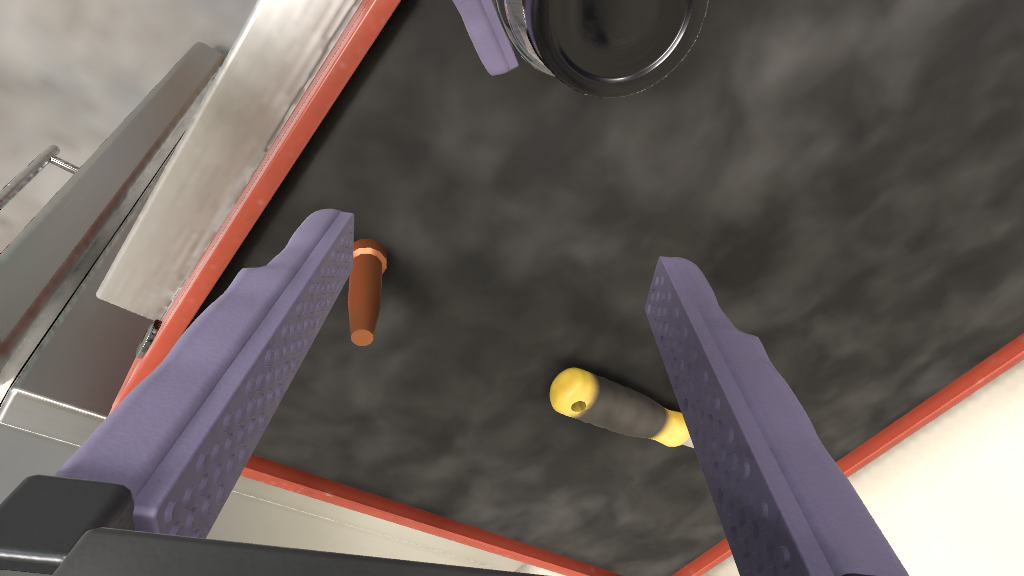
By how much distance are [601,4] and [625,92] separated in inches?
1.01

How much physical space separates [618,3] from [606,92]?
0.024 m

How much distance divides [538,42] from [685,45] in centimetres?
4.2

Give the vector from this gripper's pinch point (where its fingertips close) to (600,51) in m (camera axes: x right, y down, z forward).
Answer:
(0.027, -0.059, 0.005)

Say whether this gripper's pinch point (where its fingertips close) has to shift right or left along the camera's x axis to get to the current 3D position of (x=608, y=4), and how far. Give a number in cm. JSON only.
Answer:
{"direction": "right", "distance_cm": 2.8}

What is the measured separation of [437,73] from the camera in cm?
25.6

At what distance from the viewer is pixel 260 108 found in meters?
0.285

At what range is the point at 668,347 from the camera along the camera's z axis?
0.148m

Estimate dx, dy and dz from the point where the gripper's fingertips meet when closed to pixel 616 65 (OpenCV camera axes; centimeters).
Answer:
(3.2, -5.6, 0.8)

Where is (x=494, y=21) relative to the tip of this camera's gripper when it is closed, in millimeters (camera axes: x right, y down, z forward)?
(-4, -80, 35)

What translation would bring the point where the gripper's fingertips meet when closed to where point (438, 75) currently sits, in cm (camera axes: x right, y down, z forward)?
(-2.8, -8.1, 8.9)

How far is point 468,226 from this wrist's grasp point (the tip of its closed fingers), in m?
0.137

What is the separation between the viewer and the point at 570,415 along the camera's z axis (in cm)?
36.2

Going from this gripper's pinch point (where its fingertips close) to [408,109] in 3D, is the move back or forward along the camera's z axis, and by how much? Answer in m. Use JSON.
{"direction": "forward", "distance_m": 0.095}

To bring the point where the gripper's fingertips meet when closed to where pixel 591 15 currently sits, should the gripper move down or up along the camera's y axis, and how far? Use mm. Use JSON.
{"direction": "up", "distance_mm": 66}

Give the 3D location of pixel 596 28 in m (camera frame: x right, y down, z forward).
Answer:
(0.023, -0.071, 0.169)

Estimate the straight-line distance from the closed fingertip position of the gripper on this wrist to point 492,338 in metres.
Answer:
0.182

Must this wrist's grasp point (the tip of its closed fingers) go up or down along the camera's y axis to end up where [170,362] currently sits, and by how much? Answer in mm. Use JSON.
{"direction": "down", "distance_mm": 19}

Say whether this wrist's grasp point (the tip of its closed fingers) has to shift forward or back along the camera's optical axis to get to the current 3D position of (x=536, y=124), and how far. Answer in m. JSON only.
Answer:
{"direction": "forward", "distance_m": 0.108}

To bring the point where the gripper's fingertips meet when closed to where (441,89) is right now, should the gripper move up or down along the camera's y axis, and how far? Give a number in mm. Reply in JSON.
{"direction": "up", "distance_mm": 76}
